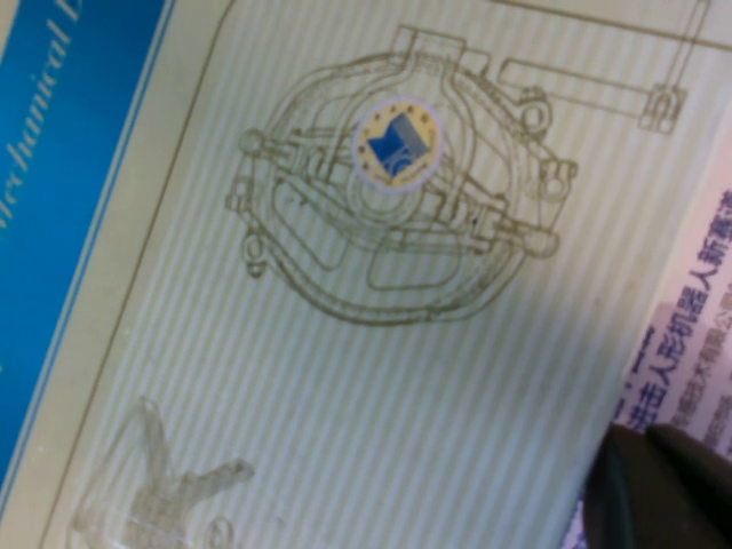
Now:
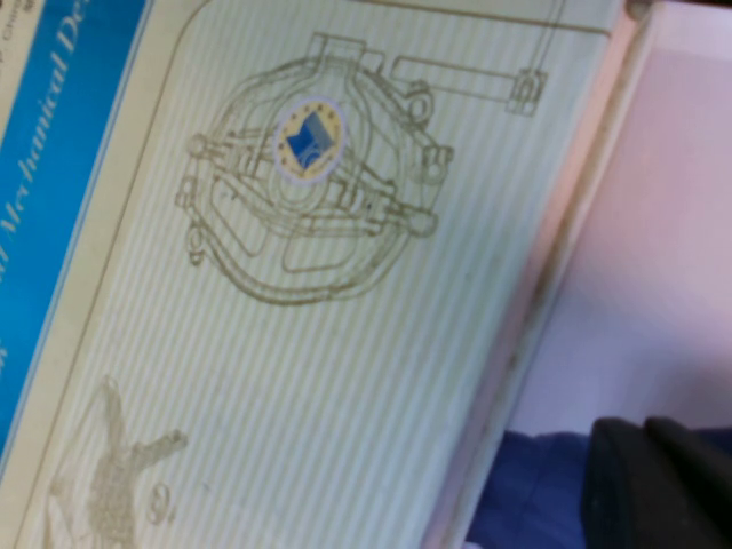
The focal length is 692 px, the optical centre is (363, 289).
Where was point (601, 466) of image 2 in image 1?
on the gripper
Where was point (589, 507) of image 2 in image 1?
on the gripper
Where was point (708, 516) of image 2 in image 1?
on the gripper
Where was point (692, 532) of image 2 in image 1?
on the gripper
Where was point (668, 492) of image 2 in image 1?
on the gripper
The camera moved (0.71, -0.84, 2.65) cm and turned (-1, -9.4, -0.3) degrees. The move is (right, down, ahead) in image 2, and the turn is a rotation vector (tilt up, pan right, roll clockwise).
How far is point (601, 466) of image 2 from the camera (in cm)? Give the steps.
In image 1: it moves with the camera, so can't triangulate
Estimated depth ≈ 10.9 cm
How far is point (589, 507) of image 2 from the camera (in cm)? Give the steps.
In image 1: it moves with the camera, so can't triangulate
Estimated depth ≈ 11.4 cm
